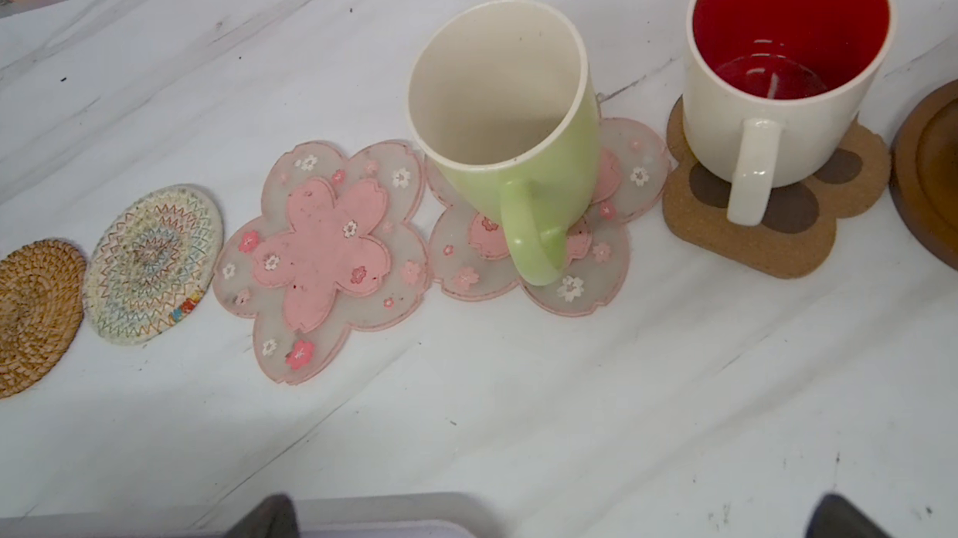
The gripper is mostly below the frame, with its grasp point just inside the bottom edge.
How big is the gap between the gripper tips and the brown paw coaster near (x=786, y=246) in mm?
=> 218 mm.
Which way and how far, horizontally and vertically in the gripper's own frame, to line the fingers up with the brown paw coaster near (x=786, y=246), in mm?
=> Right: 127 mm, then down: 41 mm.
